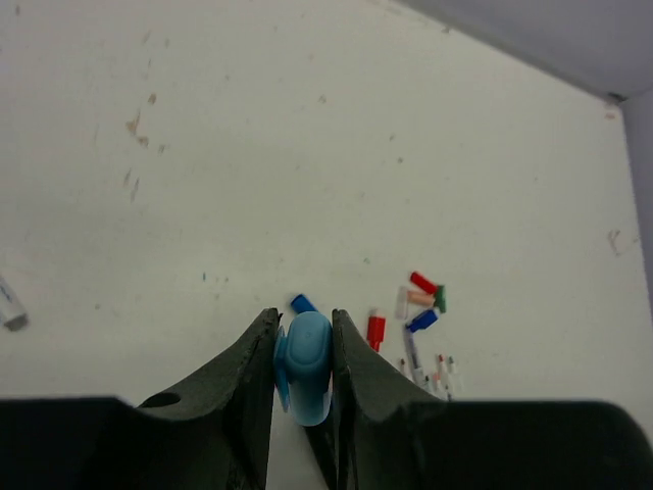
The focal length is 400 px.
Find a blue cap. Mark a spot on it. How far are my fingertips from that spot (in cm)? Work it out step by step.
Where the fingertips would meet: at (310, 313), depth ≈ 14.8 cm
Blue cap: at (302, 352), depth ≈ 11.7 cm
Ahead = object depth - fingertip depth = 11.7 - 14.8 = -3.1 cm
Right of the fingertips ≈ -0.1 cm
Down from the fingertips ≈ 0.6 cm
Distance = √(ahead² + right² + down²) = √((-3.1)² + (-0.1)² + 0.6²) = 3.2 cm
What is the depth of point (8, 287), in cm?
25.8
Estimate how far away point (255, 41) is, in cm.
37.9
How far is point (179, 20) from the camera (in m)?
0.344
